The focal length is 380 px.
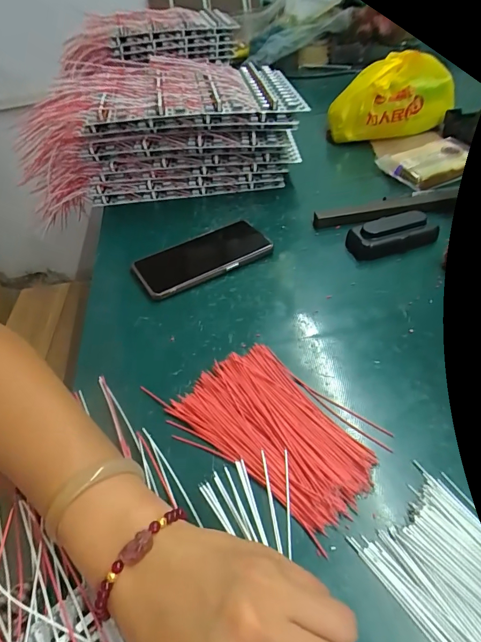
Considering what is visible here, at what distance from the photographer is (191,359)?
1.212 ft

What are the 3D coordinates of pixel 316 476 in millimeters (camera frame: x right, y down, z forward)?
(54, 111, 275)

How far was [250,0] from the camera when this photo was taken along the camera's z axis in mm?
1213

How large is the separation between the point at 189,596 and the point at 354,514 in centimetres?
13.4

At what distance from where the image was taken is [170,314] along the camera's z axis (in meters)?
0.412

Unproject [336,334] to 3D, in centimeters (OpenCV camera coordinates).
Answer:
(9.6, 1.4, 38.4)

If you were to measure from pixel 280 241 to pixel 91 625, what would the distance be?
418 mm

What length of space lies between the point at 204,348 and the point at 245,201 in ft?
0.938

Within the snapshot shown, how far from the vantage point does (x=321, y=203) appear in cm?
56.8

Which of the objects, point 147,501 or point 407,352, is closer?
point 147,501

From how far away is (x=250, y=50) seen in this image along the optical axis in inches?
36.05

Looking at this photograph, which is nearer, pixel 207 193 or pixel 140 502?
pixel 140 502

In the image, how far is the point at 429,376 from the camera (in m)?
0.340

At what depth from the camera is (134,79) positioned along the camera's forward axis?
0.576 metres

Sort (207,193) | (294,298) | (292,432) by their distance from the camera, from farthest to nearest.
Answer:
(207,193)
(294,298)
(292,432)

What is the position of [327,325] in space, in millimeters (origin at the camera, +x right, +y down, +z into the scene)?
(89, 5, 393)

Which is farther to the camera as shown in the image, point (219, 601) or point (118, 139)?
point (118, 139)

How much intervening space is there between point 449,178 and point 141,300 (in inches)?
18.23

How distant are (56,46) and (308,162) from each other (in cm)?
75.6

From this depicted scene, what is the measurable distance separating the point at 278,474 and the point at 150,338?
0.611ft

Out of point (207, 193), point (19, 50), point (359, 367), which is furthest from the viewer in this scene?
point (19, 50)

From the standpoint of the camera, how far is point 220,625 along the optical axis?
0.537ft

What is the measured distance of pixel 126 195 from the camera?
1.909ft
